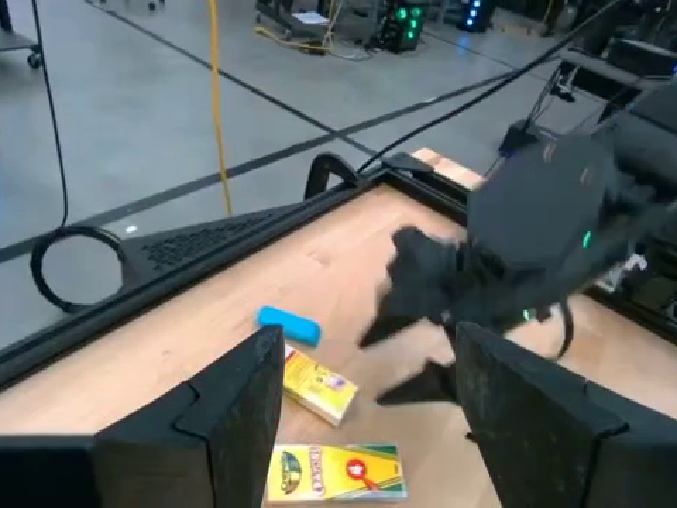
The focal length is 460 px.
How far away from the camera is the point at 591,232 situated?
0.224 metres

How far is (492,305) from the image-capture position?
0.947ft

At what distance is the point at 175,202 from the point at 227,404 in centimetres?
204.7

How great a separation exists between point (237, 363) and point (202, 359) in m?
0.311

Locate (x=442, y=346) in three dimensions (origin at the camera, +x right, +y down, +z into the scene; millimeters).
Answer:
(100, 90, 446)

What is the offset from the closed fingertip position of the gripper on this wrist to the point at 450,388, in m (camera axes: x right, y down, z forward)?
(0.070, 0.072, 0.203)

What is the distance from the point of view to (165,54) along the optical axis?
3.317 metres

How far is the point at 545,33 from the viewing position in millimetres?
5410

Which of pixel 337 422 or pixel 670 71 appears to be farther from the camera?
pixel 670 71

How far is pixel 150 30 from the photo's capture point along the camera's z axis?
11.986 ft

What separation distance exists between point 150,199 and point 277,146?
88.0 centimetres

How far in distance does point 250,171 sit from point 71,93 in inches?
47.09

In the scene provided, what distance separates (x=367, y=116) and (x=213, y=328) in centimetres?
299.9

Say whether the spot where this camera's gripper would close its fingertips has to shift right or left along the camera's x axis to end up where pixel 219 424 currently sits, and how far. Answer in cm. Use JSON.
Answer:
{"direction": "left", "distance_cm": 2.3}

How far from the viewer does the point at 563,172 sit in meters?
0.232

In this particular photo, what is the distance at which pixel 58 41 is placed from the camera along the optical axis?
3058 millimetres

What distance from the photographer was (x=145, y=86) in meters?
2.820

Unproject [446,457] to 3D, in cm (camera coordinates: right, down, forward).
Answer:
(8.3, 15.8, 35.3)

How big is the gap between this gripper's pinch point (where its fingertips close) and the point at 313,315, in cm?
33.3

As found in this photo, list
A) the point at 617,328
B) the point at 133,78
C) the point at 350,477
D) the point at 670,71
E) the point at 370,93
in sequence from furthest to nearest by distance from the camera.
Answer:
the point at 370,93, the point at 133,78, the point at 670,71, the point at 617,328, the point at 350,477

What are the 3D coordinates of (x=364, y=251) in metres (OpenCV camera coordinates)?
(0.030, -0.002, 0.537)

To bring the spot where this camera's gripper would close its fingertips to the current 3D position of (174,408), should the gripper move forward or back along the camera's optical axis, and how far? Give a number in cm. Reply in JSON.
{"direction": "back", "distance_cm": 4.5}

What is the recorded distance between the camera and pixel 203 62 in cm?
333.9

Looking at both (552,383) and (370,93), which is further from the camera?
(370,93)

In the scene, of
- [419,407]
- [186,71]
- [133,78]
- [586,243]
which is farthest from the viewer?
[186,71]

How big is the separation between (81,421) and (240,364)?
0.970 ft

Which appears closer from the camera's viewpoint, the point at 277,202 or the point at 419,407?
the point at 419,407
